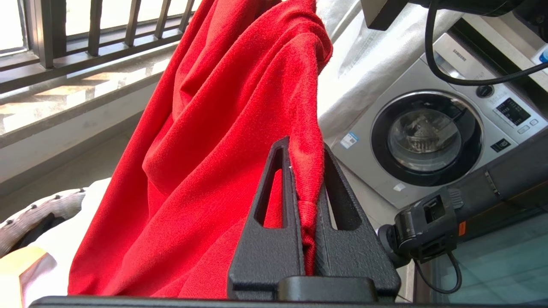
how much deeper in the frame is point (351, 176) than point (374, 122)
~22 cm
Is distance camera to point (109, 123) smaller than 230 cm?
yes
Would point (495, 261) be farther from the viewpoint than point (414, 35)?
yes
